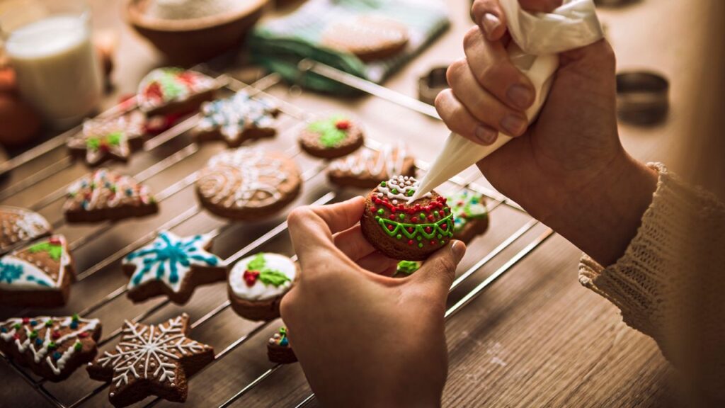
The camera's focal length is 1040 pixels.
When the spot at pixel <429, 330> and the round gingerbread cookie at <248, 183> are compared by distance to the camera, the closer is the spot at pixel <429, 330>.
When the spot at pixel <718, 19> and the metal cookie cutter at <642, 97> are compared by distance to the camera, the closer is the spot at pixel <718, 19>.
When the spot at pixel <332, 37> and the spot at pixel <713, 168> are compared by distance to the camera, the closer is the spot at pixel <713, 168>.
Taking depth into account, the round gingerbread cookie at <248, 183> and the metal cookie cutter at <642, 97> are 31.1 centimeters apart.
